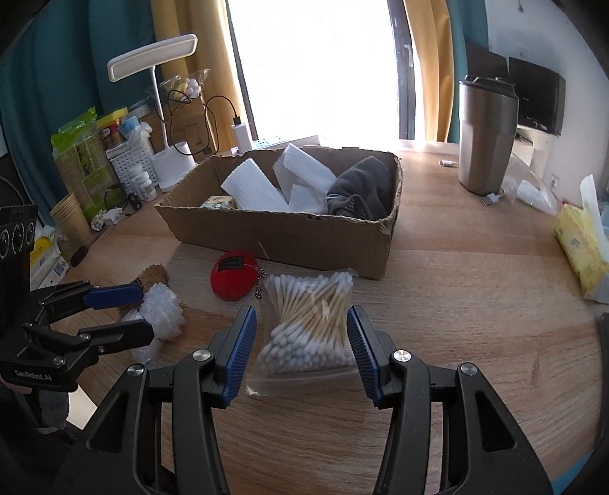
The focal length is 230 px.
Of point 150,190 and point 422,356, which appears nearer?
point 422,356

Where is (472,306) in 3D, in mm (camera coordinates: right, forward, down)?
(143, 154, 48)

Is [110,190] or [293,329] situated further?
[110,190]

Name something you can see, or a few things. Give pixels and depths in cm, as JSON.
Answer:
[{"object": "cardboard box", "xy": [289, 238], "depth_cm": 18.9}, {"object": "slippery cotton swab bag", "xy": [306, 324], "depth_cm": 14.7}]

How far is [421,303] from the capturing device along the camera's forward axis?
17.0 centimetres

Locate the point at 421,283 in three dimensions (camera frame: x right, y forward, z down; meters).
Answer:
(0.105, 0.183, 0.030)

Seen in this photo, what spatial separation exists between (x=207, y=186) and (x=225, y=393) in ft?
1.024

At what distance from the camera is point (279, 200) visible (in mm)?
260

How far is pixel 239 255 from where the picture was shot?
0.211m

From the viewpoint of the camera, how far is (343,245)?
0.174m

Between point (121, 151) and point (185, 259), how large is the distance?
380mm

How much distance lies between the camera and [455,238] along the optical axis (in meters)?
0.212

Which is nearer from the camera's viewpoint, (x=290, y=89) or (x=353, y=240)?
(x=353, y=240)

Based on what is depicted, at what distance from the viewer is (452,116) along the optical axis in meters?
0.728

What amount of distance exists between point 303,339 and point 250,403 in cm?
6.3

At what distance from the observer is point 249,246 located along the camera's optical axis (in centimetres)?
22.6

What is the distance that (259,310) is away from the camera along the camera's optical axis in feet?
0.640

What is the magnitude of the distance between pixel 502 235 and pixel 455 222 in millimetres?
65
